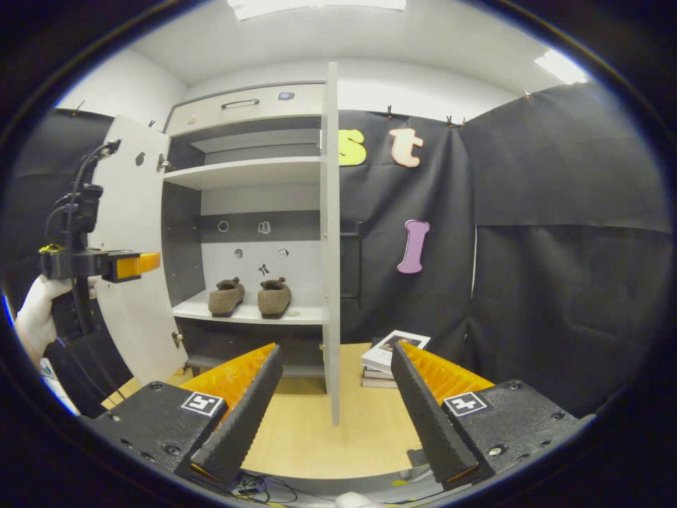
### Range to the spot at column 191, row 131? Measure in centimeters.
Approx. 44.1 cm

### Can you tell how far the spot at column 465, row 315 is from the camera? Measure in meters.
Approx. 1.114 m

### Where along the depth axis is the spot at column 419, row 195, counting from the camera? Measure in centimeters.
Approx. 109.2 cm

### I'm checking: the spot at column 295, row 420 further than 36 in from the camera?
No

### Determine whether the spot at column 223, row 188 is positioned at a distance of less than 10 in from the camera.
No

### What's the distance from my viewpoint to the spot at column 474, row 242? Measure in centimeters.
Approx. 106.7 cm

